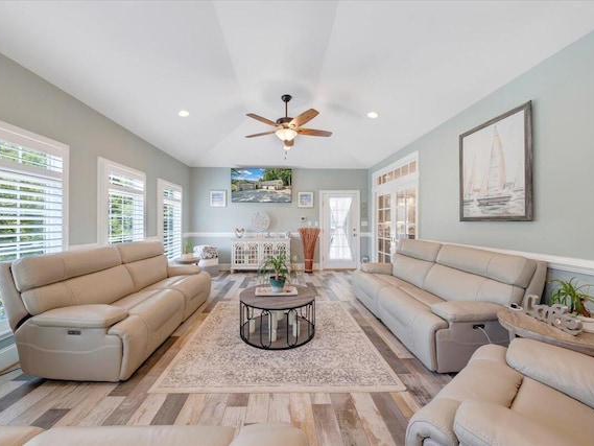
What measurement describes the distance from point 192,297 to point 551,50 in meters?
4.38

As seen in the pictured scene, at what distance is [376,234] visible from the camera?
5968 mm

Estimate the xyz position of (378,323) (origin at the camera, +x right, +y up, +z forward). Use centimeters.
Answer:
(104, -129, 324)

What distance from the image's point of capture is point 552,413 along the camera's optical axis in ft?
3.73

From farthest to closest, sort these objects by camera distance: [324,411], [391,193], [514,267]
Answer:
1. [391,193]
2. [514,267]
3. [324,411]

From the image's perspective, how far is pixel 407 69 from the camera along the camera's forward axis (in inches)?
111

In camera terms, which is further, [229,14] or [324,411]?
[229,14]

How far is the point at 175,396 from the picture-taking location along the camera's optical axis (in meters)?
1.86

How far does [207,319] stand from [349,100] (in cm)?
366

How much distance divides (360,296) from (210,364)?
237 centimetres

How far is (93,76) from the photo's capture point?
8.38 feet

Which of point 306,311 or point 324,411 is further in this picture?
point 306,311

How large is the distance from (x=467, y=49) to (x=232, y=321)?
3.88 metres

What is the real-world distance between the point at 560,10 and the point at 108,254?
4594 mm

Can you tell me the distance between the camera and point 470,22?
7.02 feet

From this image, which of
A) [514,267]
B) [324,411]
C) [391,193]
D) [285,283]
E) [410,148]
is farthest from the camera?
[391,193]

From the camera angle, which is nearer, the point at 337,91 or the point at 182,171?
the point at 337,91

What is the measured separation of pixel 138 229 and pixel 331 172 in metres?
4.52

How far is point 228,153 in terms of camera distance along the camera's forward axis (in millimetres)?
5714

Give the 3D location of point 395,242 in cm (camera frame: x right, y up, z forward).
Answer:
(195, -39, 503)

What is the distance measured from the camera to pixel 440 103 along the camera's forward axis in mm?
3255

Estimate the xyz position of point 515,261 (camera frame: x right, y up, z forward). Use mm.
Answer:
(1905, -337, 2241)

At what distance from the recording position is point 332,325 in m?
3.11
